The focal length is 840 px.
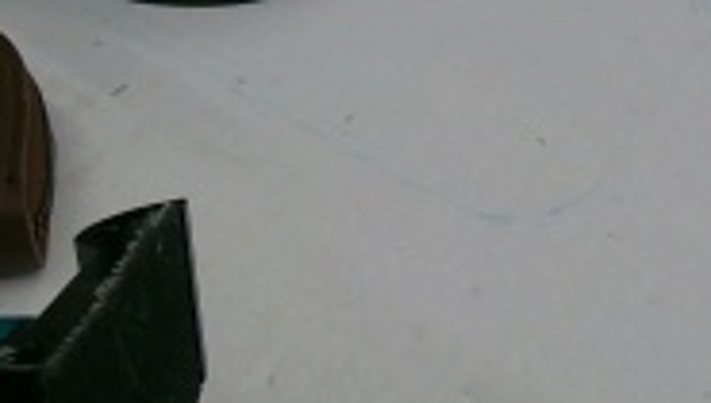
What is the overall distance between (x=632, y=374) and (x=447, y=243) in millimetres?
61

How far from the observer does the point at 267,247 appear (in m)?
0.226

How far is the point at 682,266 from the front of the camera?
23.2 cm

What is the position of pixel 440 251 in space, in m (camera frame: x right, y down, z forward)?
(0.024, 0.014, 0.229)

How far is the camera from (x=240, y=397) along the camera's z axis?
19.2cm

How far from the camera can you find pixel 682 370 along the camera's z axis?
206mm

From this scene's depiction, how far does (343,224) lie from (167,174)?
0.053m

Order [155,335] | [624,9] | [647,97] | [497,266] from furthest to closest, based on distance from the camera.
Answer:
[624,9], [647,97], [497,266], [155,335]

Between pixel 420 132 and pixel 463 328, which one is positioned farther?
pixel 420 132

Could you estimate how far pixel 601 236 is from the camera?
23.9cm

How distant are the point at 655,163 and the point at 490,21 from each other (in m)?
0.087

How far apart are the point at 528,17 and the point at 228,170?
13.8 centimetres

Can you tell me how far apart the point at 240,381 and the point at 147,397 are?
103mm

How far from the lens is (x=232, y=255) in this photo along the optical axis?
0.732ft

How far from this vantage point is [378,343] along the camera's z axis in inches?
8.09

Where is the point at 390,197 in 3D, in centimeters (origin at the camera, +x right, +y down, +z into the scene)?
(1.0, -0.1, 24.4)

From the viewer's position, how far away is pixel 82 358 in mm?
80

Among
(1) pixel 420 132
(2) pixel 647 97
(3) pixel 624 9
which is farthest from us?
(3) pixel 624 9

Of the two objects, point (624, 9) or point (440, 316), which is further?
point (624, 9)

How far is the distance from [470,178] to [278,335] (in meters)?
0.081

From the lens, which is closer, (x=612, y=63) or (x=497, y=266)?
(x=497, y=266)

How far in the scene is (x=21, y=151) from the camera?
210 millimetres

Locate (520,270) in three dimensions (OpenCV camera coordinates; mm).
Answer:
(46, 19, 227)
